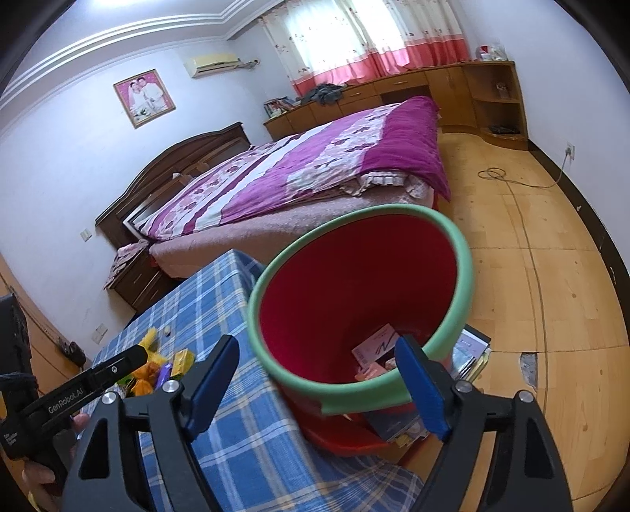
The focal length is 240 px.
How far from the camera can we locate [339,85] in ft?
8.085

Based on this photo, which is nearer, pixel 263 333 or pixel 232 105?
pixel 263 333

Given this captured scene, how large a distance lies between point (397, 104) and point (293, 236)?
164.2cm

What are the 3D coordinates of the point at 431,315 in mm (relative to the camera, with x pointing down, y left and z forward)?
(66, -185, 354)

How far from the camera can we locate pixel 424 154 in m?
0.545

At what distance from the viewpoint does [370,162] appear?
0.590 metres

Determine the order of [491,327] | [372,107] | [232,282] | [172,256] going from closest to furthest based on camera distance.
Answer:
[232,282], [491,327], [172,256], [372,107]

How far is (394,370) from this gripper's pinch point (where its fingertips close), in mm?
73

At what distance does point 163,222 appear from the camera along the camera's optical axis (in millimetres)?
1593

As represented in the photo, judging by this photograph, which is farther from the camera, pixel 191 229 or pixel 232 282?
pixel 191 229

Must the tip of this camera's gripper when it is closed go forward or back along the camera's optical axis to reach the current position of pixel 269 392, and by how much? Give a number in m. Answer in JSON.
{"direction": "forward", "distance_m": 0.085}

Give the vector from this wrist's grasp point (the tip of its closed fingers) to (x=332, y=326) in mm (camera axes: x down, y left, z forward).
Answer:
(56, -28, 287)

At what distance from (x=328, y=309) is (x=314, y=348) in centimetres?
6.8

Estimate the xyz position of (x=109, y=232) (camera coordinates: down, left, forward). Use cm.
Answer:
(-35.0, 176.1, 148.1)

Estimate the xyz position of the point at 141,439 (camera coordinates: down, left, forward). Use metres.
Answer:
(0.232, 0.244, 0.209)

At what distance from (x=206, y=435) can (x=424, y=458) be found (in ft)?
1.741

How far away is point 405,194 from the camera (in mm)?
560

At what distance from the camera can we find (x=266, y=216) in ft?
2.797

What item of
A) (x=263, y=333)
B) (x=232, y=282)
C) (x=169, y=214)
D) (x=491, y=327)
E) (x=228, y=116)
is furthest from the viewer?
(x=228, y=116)

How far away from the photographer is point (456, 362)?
1.144ft

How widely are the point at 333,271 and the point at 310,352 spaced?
13.2 cm

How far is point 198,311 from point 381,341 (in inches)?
13.12

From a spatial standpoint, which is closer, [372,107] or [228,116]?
[372,107]

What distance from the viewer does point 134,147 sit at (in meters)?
1.581

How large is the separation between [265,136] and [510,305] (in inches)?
137.93

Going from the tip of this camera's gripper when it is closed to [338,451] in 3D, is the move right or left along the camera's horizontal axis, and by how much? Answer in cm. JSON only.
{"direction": "right", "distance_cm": 2.3}

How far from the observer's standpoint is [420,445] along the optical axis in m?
0.442
